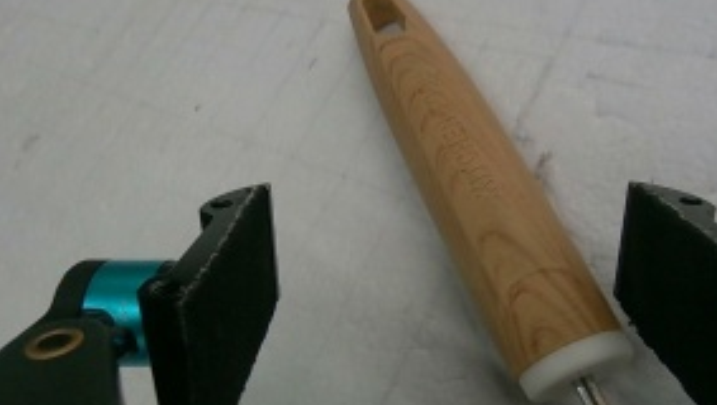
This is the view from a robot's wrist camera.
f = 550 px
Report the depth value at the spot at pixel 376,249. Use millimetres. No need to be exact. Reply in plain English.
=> Looks like 136mm.
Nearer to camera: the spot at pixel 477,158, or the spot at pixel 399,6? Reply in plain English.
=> The spot at pixel 477,158, it seems.
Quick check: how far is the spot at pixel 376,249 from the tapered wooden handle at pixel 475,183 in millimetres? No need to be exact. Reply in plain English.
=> ~33mm
